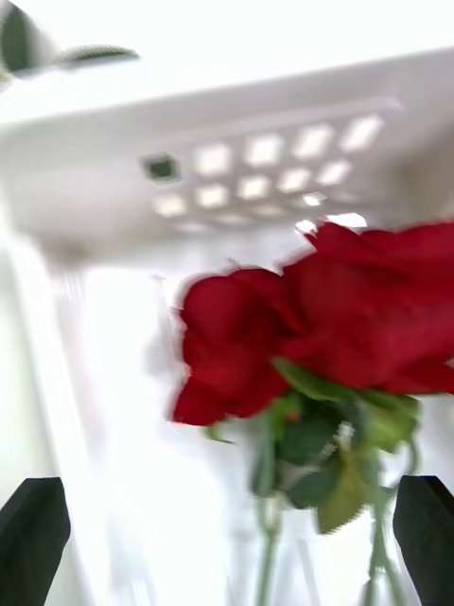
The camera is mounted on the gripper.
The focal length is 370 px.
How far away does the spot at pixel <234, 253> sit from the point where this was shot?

Depth: 24.0 centimeters.

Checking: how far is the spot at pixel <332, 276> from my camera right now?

The spot at pixel <332, 276> sits about 16.1 centimeters away.

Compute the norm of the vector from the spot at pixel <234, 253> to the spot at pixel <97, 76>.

I get 13.2 centimeters.

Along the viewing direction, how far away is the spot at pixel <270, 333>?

The spot at pixel <270, 333> sits about 17.4 centimeters away.

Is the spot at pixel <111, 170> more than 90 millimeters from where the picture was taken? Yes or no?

Yes

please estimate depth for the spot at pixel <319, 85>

Somewhere near 14.3 centimeters.

